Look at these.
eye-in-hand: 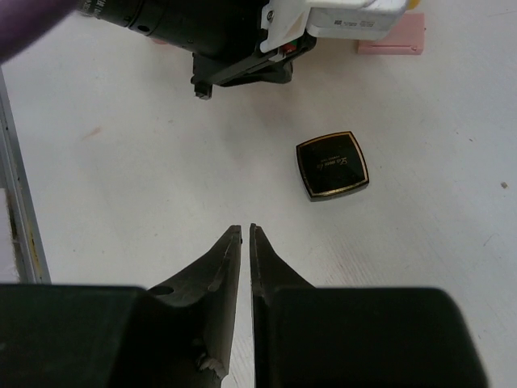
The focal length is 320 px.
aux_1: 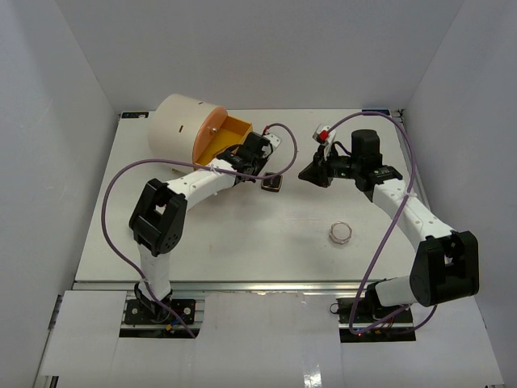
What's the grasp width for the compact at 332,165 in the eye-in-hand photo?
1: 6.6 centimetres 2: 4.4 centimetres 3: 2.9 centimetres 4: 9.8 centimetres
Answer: 1: 6.6 centimetres
